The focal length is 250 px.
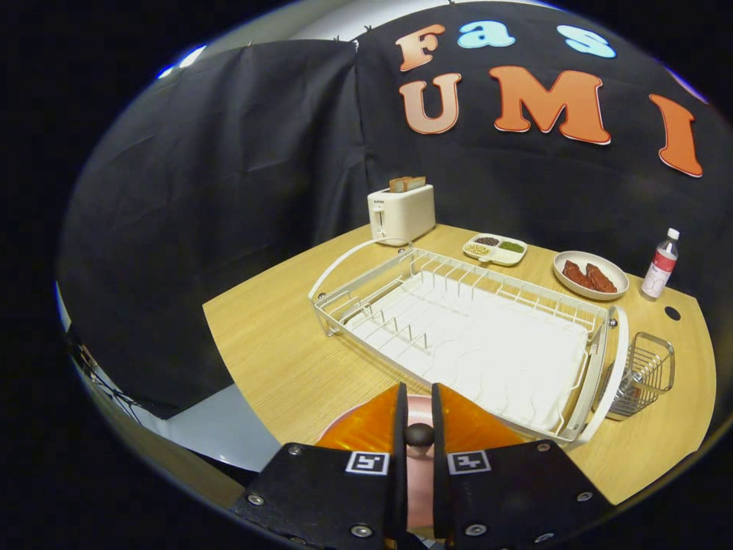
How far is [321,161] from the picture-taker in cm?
94.1

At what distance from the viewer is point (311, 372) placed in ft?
1.089

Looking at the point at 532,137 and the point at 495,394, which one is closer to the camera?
the point at 495,394

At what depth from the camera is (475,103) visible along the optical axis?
54.4cm

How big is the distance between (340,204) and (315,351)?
32.74 inches

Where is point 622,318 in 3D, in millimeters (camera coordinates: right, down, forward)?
(246, 48, 143)

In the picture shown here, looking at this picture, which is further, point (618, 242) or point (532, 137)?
point (532, 137)

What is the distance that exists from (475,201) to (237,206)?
87.2cm

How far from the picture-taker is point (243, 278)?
967mm

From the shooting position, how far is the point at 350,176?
1006 millimetres

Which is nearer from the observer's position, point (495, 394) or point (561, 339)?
point (495, 394)

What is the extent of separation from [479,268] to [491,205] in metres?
0.463

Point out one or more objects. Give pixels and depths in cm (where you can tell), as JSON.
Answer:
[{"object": "pale pink spoon", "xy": [419, 409]}, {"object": "white dish rack", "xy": [456, 269]}, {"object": "white toaster", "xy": [401, 214], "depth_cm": 59.5}, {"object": "wire basket", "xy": [643, 374]}, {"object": "wooden table", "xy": [272, 344], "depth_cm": 40.1}, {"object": "small bottle", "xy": [660, 263]}]

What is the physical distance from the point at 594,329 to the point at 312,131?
115.2cm

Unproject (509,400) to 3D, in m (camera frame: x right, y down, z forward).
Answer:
(0.160, 0.171, 0.222)

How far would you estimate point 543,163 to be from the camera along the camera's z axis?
496 mm

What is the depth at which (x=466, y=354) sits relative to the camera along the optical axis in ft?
0.997

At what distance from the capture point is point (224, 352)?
39.9cm
